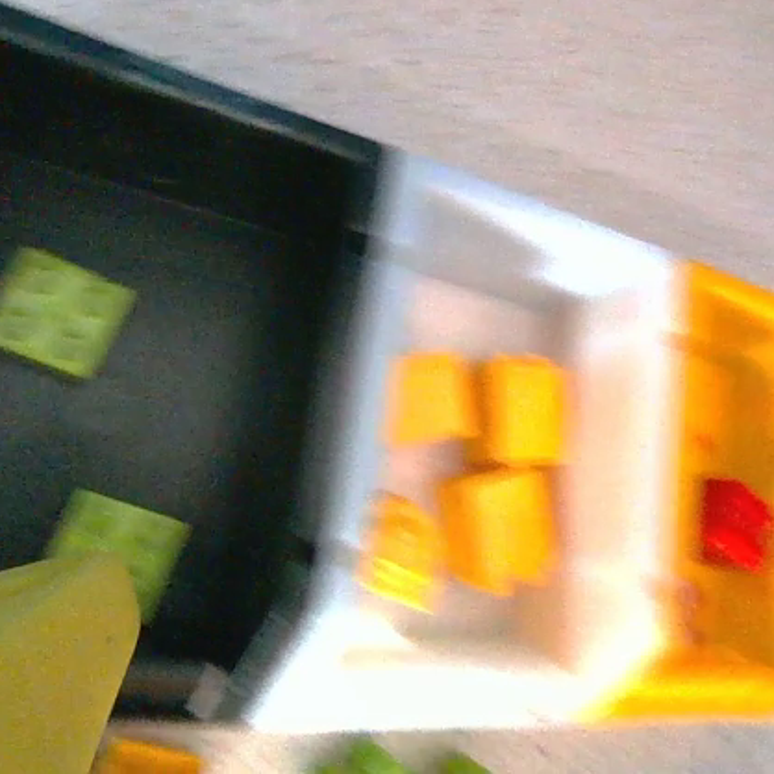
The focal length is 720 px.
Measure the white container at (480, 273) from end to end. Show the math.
Actual span ≈ 18.5 cm
Edge pixels: (444, 727), (571, 217)
Span in the image = sqrt((571 - 444)^2 + (727 - 217)^2) = 526 px
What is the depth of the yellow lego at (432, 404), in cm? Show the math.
Actual span ≈ 3.3 cm
Edge pixels: (432, 352), (432, 441)
Span in the image = 441 - 352 = 89 px
Depth = focal length * actual span / span in the image = 720 * 3.3 / 89 = 26.7 cm
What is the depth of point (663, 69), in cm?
41.4
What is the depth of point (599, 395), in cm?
29.0
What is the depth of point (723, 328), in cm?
32.9
